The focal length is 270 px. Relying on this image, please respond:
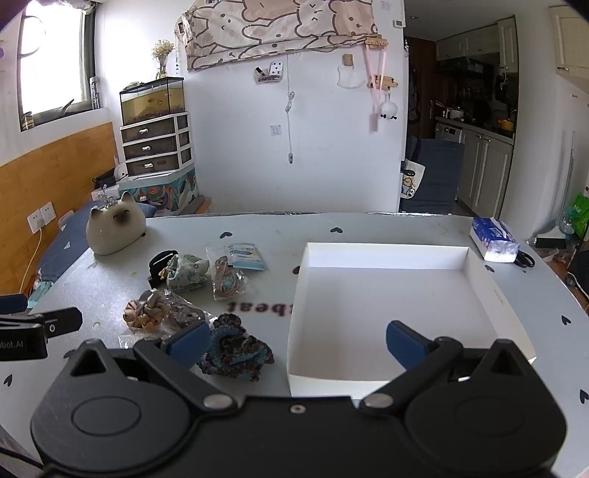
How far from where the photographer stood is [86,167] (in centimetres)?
108.1

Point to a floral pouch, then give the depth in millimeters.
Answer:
(186, 272), 426 millimeters

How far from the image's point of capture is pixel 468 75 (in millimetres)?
2205

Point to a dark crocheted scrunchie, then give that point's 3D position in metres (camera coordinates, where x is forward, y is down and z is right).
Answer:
(235, 351), at (0.290, 0.108, -0.073)

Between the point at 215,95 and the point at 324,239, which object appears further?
the point at 215,95

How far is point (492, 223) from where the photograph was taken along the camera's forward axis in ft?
1.691

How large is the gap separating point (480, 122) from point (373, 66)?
197.9 centimetres

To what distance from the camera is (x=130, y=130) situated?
1079mm

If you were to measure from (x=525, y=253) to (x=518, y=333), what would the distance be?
0.327 m

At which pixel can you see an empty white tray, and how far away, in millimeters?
(475,279), 419 millimeters

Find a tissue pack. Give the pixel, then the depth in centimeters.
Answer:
(493, 239), 46.6 centimeters

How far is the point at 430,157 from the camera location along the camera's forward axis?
1.351m

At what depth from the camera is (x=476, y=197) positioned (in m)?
2.159

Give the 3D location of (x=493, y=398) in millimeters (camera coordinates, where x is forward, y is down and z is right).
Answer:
(48, 35, 47)

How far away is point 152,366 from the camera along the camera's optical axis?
0.067m

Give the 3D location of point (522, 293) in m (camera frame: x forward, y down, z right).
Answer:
(0.394, 0.074, 0.423)

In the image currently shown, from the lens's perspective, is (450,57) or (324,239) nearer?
(324,239)

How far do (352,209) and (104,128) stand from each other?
156.3 cm

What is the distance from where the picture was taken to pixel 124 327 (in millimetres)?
371

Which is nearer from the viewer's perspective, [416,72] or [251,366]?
[251,366]

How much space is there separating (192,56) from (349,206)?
1.191 meters
